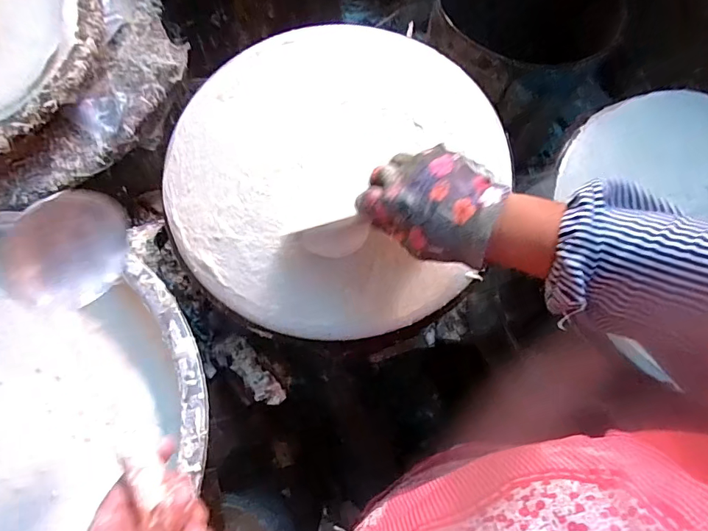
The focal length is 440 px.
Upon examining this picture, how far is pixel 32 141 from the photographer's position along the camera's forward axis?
59.6 centimetres

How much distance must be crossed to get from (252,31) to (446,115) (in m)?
0.498

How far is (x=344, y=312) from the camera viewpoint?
448 mm

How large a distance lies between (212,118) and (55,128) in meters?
0.265

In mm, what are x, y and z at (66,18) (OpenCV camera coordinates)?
(-372, -320, 573)

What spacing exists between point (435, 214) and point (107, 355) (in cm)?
44.1

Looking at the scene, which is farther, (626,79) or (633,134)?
(626,79)

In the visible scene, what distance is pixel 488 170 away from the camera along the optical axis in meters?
0.482

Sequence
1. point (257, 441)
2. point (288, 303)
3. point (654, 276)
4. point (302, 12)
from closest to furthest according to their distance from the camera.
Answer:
point (654, 276) < point (288, 303) < point (302, 12) < point (257, 441)

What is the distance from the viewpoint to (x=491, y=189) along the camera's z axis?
0.333 meters

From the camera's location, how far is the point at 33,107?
534 millimetres

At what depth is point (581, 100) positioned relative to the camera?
1028 millimetres

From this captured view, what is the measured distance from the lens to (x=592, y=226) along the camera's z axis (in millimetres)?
289

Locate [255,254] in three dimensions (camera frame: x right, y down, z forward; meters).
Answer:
(-0.102, -0.011, 0.456)

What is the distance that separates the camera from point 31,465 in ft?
1.611

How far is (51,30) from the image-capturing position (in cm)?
56.3

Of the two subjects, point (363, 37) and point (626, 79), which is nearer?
point (363, 37)

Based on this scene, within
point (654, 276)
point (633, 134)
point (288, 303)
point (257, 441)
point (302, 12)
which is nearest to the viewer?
point (654, 276)

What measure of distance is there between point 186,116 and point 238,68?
0.087 meters

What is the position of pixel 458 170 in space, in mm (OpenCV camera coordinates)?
(79, -73, 338)

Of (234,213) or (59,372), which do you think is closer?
(234,213)

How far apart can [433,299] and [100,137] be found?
0.502 meters

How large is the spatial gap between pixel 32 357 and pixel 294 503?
2.758ft
